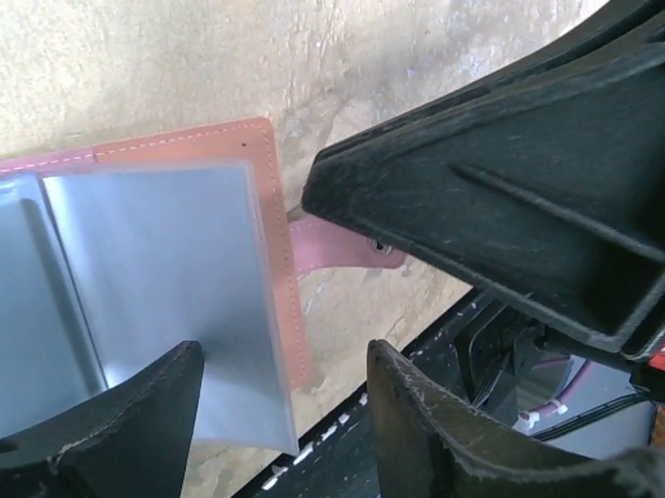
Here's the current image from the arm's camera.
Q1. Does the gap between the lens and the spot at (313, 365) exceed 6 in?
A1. Yes

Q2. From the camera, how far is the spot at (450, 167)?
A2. Depth: 4.4 in.

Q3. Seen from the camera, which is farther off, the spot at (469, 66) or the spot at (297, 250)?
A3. The farther one is the spot at (469, 66).

